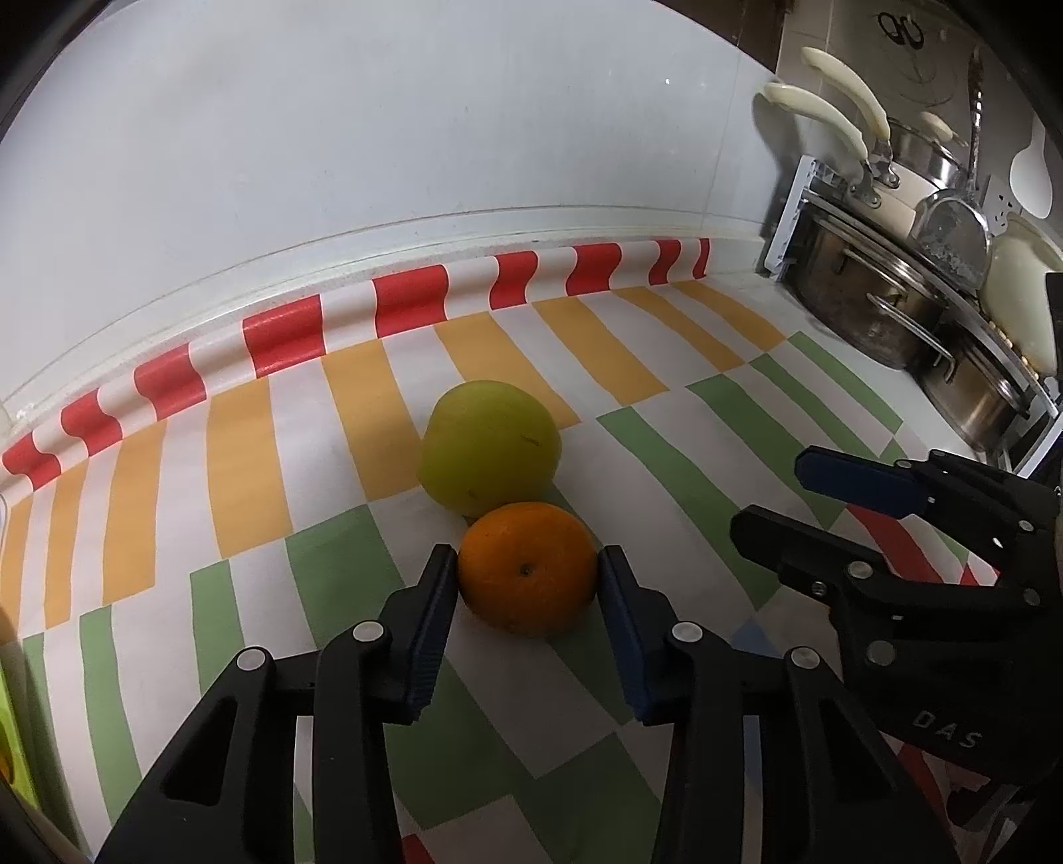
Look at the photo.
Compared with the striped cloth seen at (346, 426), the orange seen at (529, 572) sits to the right in the photo.
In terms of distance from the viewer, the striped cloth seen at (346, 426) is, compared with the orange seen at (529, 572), farther.
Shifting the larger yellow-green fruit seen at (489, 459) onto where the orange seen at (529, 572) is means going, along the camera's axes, 1 cm to the right, 3 cm down and 2 cm back.
